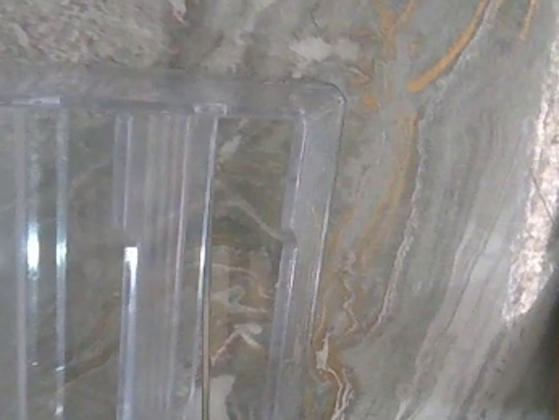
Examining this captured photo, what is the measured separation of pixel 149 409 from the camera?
182 mm

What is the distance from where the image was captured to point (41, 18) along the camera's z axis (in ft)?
0.49

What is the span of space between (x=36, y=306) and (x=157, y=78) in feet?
0.23

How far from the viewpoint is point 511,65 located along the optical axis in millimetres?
169

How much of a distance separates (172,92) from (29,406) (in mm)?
101

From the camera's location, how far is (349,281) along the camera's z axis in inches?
7.06

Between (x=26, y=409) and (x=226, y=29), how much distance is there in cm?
12.2

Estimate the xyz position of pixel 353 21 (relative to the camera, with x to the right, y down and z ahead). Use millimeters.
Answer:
(18, -46, 160)

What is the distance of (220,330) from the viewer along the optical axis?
17.8 cm

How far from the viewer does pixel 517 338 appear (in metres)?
0.19

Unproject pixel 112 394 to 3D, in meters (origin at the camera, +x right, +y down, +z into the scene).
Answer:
(-0.049, 0.054, 0.179)

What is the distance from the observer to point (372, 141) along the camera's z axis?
0.17 metres

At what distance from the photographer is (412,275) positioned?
0.18 m

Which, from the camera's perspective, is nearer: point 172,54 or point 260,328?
point 172,54

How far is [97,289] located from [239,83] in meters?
0.07

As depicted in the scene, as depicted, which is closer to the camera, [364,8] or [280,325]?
[364,8]

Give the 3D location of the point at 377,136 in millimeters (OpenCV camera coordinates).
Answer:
(25, -19, 169)

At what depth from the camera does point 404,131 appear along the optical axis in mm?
170

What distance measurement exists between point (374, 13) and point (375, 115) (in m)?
0.03
